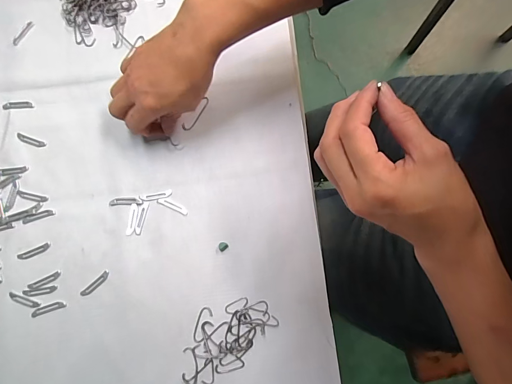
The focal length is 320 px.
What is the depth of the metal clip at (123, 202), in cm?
33.8
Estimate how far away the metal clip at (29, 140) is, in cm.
35.4
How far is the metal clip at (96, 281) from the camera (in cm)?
32.2
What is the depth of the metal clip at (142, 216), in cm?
33.4
